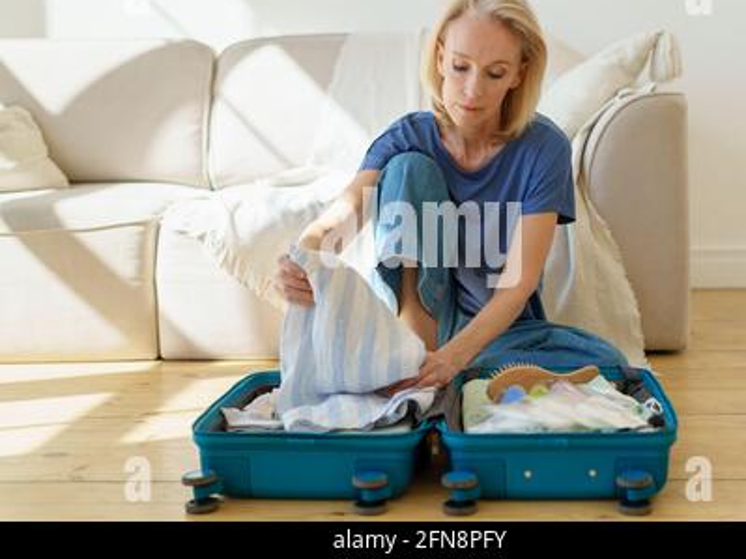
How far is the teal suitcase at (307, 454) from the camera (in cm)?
139.9
